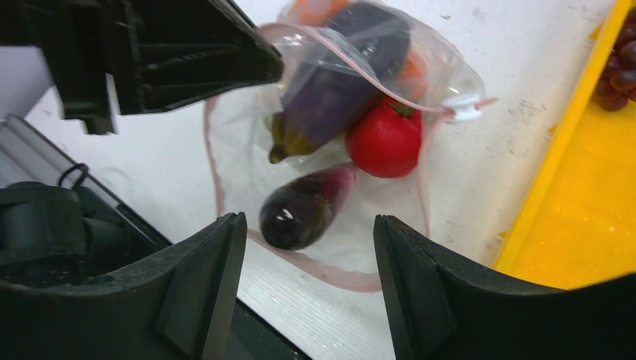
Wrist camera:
the yellow tray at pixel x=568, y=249 separation from fingertips: 301 millimeters
TCP lateral offset to the purple eggplant at pixel x=330, y=97: Right: 14 millimeters
fingertip plane to the purple eggplant at pixel x=330, y=97: 122 millimeters
